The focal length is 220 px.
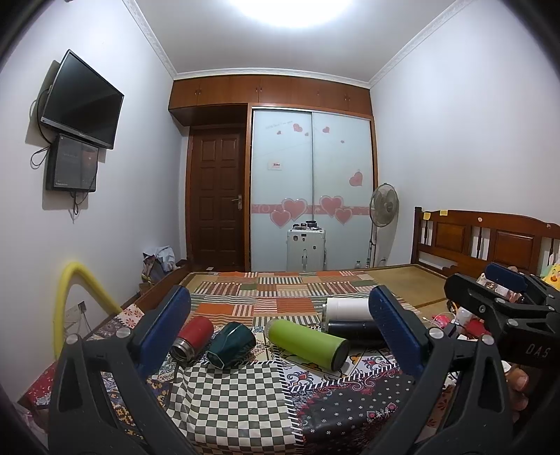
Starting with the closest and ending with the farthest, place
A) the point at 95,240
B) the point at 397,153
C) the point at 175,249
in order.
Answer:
1. the point at 95,240
2. the point at 397,153
3. the point at 175,249

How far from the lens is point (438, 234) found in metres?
1.390

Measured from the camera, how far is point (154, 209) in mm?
2052

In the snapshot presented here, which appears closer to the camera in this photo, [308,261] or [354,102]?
[308,261]

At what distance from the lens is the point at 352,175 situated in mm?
2419

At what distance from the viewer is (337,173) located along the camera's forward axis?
7.886ft

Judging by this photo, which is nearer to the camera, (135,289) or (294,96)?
(135,289)

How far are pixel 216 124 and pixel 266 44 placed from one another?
4.788ft

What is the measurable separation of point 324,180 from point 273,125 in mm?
877

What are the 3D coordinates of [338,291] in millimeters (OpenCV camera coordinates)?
(346, 388, 1199)

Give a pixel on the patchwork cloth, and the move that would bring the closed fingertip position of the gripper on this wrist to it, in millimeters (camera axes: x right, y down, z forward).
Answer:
[228, 396], offset (-84, 241, 129)

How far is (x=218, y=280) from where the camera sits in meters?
1.364

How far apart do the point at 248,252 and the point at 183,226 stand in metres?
1.194

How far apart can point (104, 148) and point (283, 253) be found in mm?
2060

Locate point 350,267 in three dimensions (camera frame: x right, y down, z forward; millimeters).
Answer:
(846, 505, 2489)

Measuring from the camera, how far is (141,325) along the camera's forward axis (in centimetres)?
7.3

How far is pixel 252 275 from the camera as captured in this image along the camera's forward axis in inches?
59.40

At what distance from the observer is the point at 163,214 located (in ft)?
7.596
